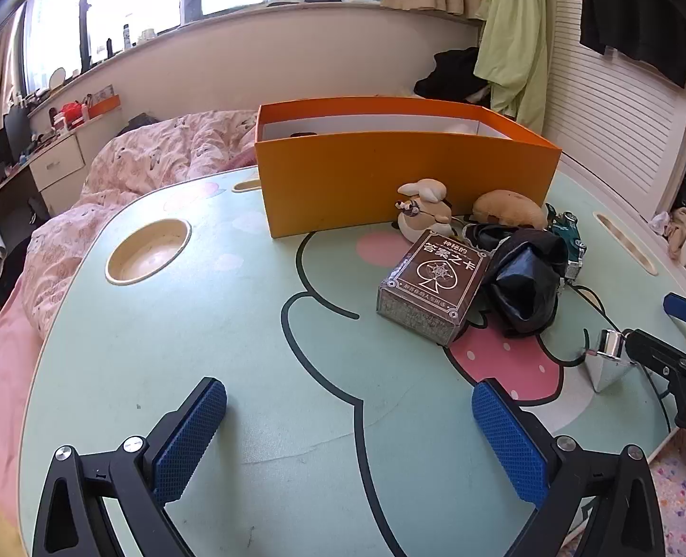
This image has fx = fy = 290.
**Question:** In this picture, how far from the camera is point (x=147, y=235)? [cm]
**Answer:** Roughly 21.6cm

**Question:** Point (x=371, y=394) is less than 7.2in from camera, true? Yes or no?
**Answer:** Yes

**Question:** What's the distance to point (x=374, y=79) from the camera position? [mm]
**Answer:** Roughly 1117mm

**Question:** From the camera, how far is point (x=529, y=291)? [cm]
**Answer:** Roughly 13.0cm

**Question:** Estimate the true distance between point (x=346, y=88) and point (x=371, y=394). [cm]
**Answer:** Roughly 136.2cm

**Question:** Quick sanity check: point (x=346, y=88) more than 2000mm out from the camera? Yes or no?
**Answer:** No

